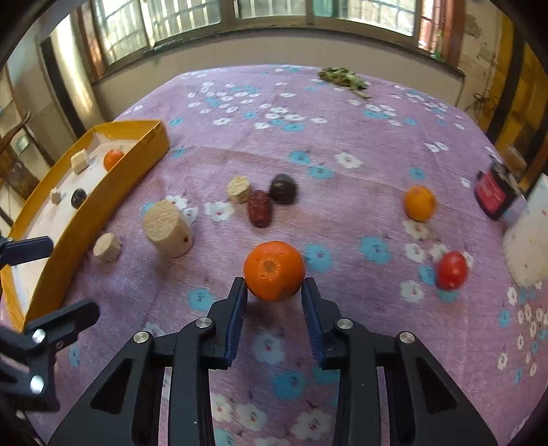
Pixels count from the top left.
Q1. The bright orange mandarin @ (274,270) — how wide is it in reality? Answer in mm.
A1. Approximately 34 mm.

